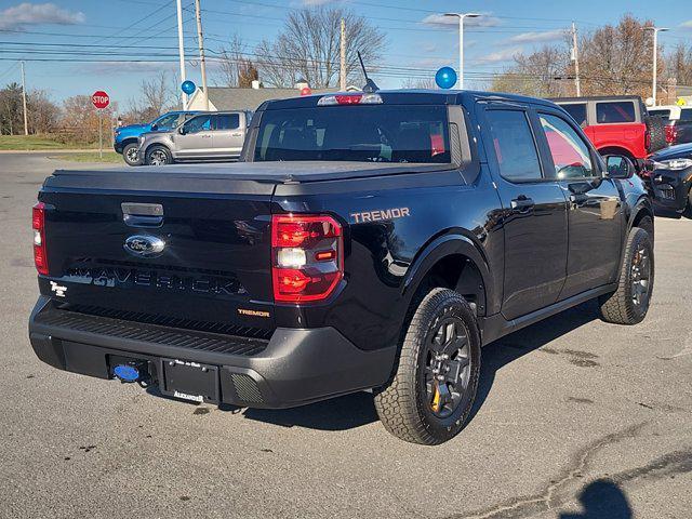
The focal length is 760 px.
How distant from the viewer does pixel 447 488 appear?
3.48 metres

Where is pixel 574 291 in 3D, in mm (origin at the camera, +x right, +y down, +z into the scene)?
(1633, 228, 5395)

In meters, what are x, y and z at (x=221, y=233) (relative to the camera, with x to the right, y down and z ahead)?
(-0.54, -0.12, 3.28)

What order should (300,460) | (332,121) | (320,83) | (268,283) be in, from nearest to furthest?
(268,283) → (300,460) → (332,121) → (320,83)

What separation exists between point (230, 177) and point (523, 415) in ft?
7.41

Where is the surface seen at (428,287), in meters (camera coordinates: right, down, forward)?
(0.44, 0.15, 4.04)

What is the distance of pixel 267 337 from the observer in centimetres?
329

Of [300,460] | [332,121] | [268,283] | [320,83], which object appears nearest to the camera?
[268,283]

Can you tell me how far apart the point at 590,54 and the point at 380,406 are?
7390 centimetres

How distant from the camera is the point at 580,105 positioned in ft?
59.7

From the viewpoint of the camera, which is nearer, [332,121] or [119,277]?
[119,277]

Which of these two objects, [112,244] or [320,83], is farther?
[320,83]

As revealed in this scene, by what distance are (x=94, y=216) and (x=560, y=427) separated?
2.72 m

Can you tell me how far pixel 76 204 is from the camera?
374 cm

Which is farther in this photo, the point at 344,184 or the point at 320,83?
the point at 320,83

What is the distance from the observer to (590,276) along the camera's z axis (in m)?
5.55

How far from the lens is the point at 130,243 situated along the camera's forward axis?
3.55m

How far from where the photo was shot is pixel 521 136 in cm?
496

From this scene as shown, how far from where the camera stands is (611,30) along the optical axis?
232ft

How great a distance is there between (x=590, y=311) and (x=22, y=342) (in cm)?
489

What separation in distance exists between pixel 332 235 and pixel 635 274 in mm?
3964

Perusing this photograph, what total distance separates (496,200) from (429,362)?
109 cm

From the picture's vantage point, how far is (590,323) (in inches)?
256
